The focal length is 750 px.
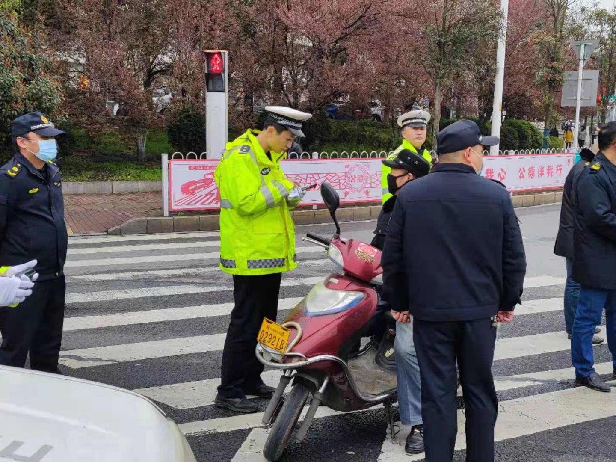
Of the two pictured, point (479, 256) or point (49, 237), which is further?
point (49, 237)

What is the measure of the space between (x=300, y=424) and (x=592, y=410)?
1902 millimetres

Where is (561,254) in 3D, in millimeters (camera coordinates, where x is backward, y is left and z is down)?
(-6333, -2138, 200)

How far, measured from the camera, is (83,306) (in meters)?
7.31

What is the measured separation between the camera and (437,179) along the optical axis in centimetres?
348

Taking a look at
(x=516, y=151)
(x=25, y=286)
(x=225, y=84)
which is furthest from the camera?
(x=516, y=151)

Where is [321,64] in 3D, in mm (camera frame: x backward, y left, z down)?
(-19158, -333, -4253)

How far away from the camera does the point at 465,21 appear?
18006 mm

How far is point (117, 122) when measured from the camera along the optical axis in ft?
59.1

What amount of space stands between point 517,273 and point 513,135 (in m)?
24.4

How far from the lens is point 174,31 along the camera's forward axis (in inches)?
707

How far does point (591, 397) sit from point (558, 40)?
22292 mm

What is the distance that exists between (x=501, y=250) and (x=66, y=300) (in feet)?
17.3

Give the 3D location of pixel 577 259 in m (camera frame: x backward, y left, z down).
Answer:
(-5.15, -1.85, 0.19)

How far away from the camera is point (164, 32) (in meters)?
18.2

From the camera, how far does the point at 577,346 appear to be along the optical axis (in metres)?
5.20

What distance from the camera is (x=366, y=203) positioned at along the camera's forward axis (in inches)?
590

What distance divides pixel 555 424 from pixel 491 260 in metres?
1.63

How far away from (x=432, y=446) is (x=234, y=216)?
5.87 feet

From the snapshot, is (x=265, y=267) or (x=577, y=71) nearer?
(x=265, y=267)

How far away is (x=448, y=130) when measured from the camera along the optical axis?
355cm

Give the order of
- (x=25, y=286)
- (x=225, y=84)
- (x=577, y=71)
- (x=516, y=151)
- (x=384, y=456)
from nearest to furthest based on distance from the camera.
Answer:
(x=25, y=286), (x=384, y=456), (x=225, y=84), (x=516, y=151), (x=577, y=71)

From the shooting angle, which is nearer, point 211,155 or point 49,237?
point 49,237
